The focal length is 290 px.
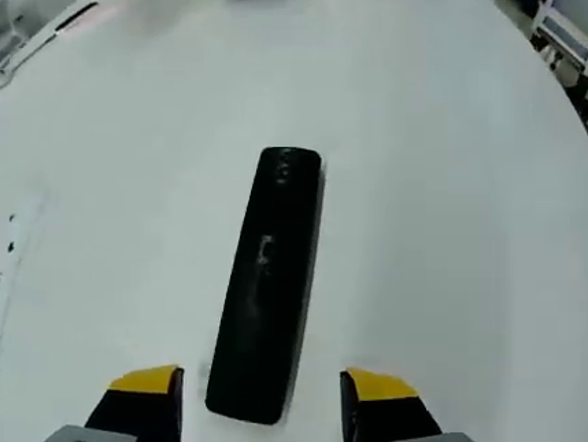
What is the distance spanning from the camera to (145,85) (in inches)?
9.10

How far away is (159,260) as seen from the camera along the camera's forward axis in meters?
0.158

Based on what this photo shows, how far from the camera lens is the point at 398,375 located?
12.9cm

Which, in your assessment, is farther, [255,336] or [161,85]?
[161,85]

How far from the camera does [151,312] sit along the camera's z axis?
0.474 feet

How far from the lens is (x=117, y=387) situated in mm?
73

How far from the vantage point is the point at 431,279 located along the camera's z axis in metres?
0.150

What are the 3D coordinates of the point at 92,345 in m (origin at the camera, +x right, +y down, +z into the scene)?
(-0.121, 0.076, 0.134)

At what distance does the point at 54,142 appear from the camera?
210mm

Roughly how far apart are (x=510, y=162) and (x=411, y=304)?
0.152 meters

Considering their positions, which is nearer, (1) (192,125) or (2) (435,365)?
(2) (435,365)

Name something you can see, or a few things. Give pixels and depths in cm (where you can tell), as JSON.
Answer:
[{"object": "white table", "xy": [457, 188], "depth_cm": 17.5}, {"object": "power strip", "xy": [2, 277]}, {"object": "long black remote control", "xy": [270, 279], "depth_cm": 14.0}]

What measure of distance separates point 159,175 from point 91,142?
0.314 feet

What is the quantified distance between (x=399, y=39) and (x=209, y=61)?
202mm

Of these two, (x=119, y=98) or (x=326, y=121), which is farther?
(x=119, y=98)

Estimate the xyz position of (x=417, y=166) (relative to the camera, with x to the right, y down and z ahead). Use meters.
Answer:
(0.084, -0.037, 0.182)

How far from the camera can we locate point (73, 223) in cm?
17.0

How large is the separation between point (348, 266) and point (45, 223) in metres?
0.230
